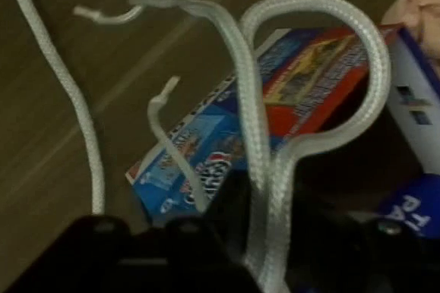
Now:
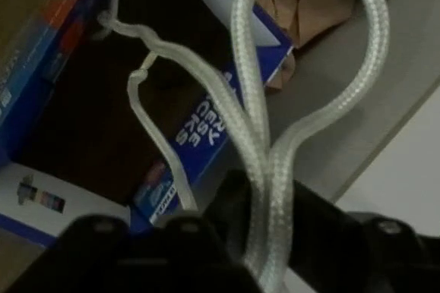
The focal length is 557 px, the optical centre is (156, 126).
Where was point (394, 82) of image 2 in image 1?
out of view
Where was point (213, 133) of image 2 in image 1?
hidden
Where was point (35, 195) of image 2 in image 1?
out of view
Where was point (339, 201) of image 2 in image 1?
out of view
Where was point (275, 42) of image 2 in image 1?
out of view
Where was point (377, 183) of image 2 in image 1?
out of view
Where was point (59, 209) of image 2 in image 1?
out of view
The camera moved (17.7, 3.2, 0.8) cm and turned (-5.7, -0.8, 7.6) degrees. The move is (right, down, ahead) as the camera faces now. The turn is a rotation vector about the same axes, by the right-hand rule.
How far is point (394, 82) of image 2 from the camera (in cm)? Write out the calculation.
Match in image 1: out of view, so can't triangulate
Depth: about 52.1 cm
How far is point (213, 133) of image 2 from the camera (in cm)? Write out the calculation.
Match in image 1: hidden, so can't triangulate
Depth: about 46.6 cm
